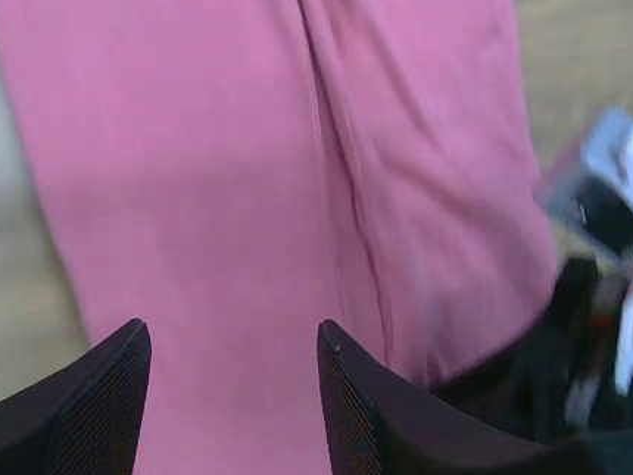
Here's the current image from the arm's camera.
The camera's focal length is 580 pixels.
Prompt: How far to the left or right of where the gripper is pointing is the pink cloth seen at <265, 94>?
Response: right by 0.011 meters

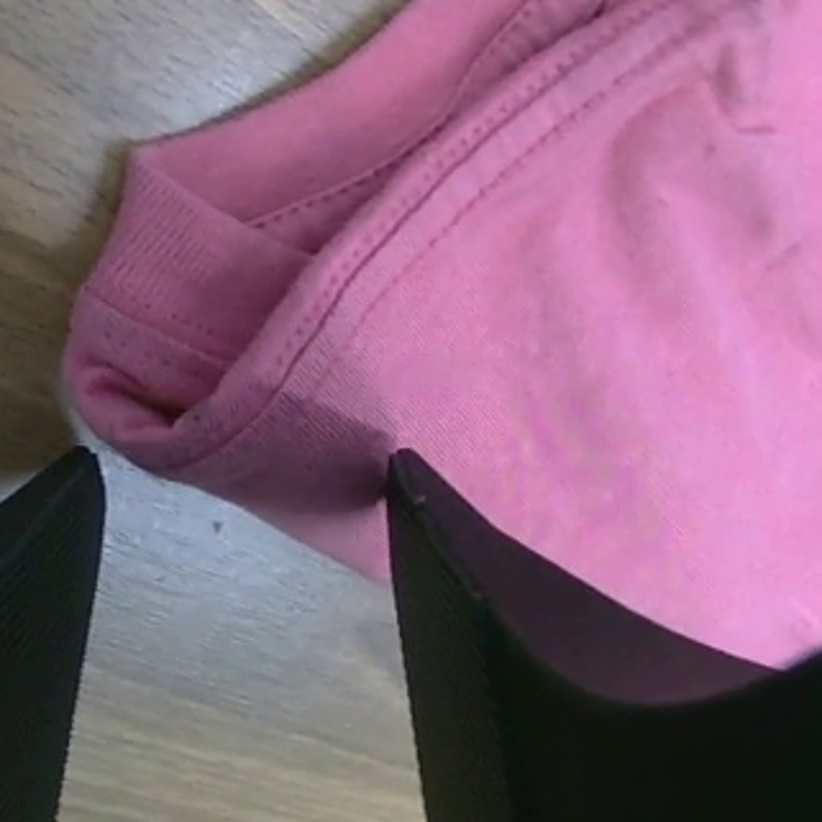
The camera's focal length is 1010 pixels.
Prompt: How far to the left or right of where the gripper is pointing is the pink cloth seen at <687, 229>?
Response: right by 0.076 meters

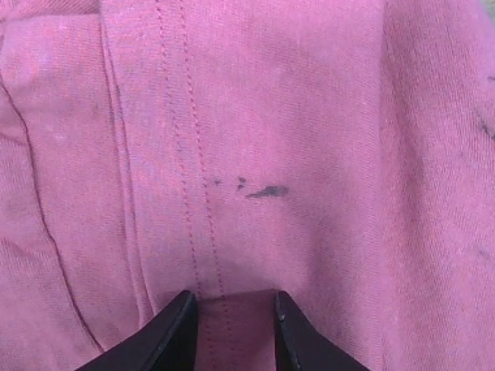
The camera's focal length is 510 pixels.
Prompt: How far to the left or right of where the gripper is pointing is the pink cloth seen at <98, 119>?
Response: left by 0.038 meters

